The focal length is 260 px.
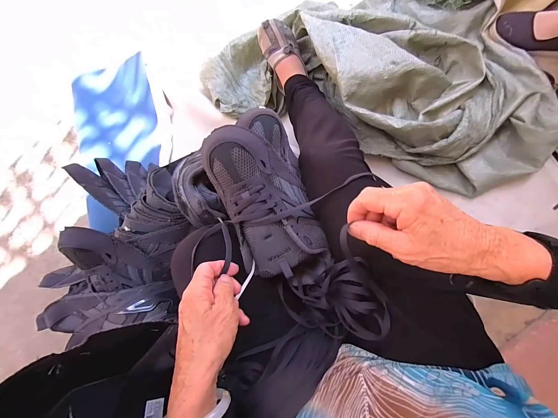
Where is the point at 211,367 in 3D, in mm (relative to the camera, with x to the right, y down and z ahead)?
(-59, 137, 221)

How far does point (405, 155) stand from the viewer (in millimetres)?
631

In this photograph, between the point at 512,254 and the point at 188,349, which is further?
the point at 188,349

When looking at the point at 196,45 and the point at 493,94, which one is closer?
the point at 493,94

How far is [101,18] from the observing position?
1.01 m

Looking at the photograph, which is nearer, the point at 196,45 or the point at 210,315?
the point at 210,315

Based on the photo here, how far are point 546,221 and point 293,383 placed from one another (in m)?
0.73

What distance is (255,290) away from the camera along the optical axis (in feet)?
1.17

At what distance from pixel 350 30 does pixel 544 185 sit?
60.7 cm

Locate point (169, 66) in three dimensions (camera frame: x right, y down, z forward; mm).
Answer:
(-323, -421, 752)

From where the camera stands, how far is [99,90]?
827mm

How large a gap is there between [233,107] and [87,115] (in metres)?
0.51

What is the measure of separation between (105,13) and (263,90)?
2.830 ft

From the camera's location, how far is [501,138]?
63.9cm

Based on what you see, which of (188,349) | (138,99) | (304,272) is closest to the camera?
(188,349)

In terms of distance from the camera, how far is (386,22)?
2.064 feet

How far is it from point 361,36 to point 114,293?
737mm

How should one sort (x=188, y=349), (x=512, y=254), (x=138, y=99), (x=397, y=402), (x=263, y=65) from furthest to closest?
(x=138, y=99), (x=263, y=65), (x=397, y=402), (x=188, y=349), (x=512, y=254)

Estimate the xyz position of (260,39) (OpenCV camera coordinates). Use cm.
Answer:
(-4.4, -39.7, 59.9)

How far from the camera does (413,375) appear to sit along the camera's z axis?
0.942 ft

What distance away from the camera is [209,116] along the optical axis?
0.69 m

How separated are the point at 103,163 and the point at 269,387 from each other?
628mm

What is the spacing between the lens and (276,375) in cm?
32.8
